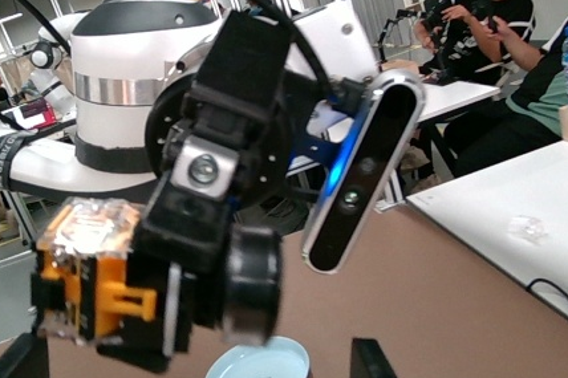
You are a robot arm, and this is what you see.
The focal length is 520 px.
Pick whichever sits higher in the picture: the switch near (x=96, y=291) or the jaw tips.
The switch near (x=96, y=291) is higher in the picture.
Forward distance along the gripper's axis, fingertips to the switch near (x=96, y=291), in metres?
That'd be 0.034 metres.
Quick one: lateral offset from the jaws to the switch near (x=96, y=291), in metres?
Probably 0.043 metres to the left.
